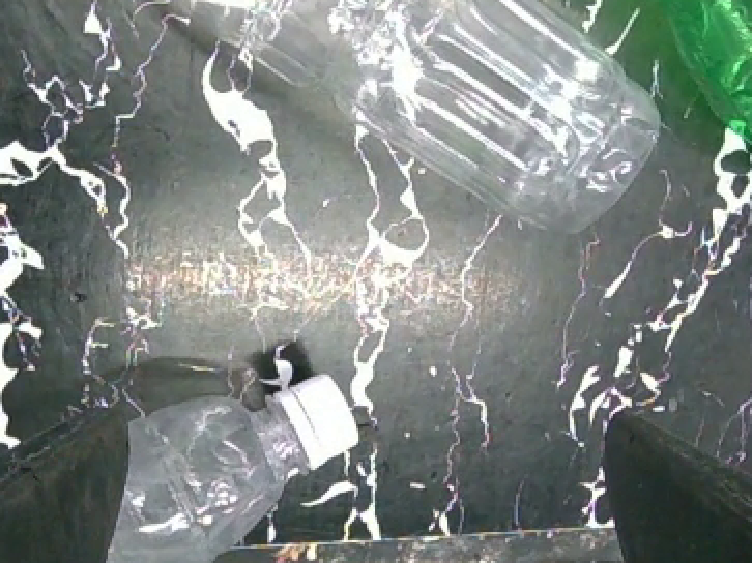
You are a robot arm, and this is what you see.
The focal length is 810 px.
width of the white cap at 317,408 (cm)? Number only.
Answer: 2
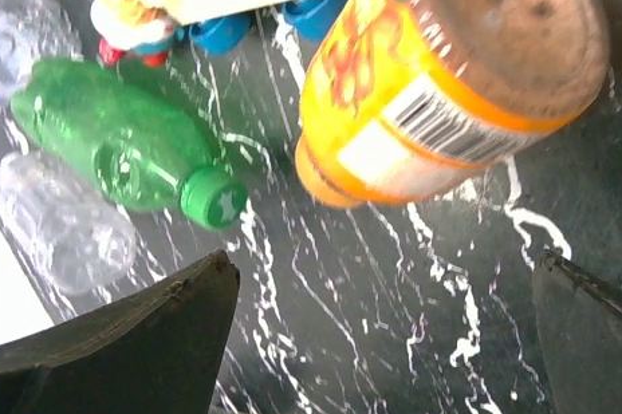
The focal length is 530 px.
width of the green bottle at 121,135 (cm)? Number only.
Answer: 6
